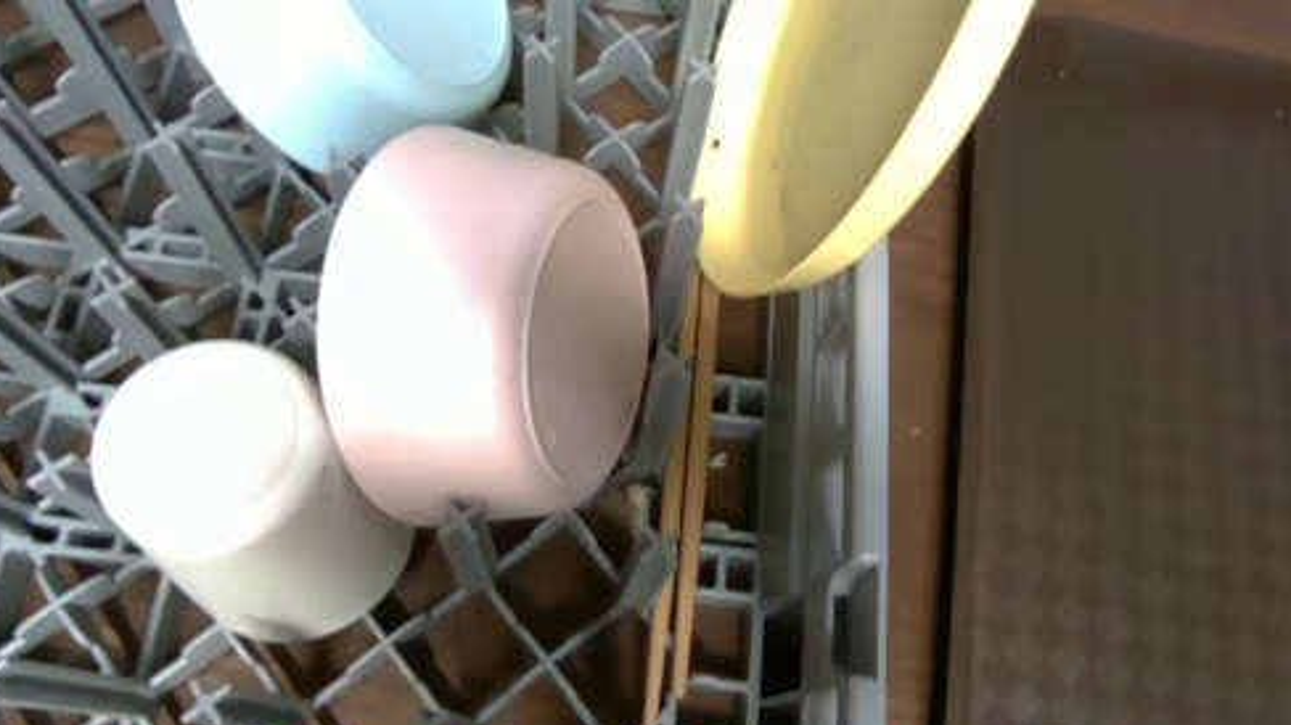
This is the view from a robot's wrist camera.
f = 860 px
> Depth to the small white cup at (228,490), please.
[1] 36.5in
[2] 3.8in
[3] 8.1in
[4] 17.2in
[3] 8.1in
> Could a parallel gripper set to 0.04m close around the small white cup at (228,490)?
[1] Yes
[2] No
[2] No
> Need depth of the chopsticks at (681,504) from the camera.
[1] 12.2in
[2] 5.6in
[1] 12.2in
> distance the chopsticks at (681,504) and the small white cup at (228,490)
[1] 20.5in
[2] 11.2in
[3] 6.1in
[3] 6.1in
